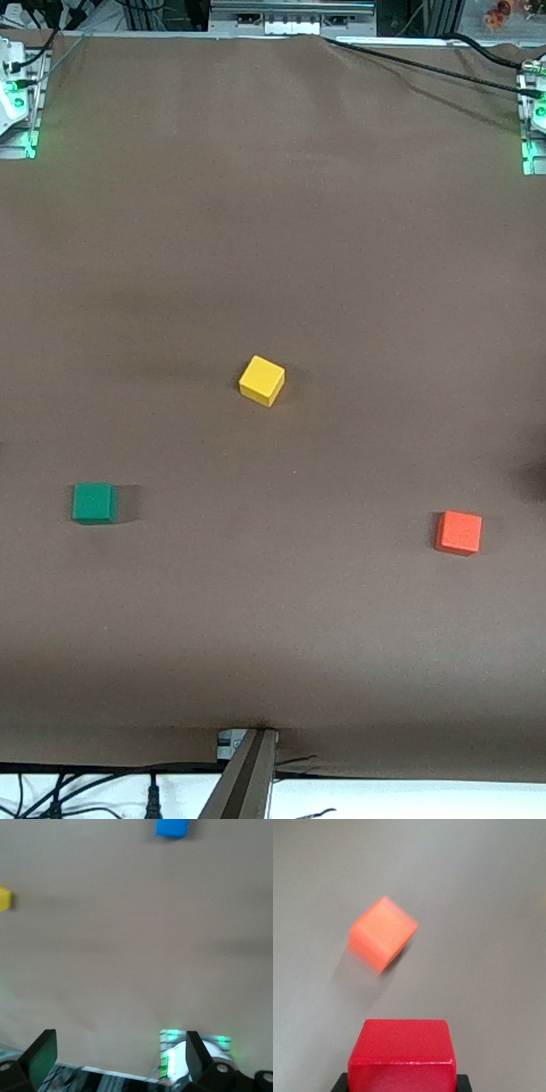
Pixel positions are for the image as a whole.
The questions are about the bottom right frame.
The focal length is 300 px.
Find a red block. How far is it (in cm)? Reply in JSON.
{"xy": [401, 1054], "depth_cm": 13.5}
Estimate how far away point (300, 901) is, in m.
0.338
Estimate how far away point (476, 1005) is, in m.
0.370
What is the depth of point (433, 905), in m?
0.396
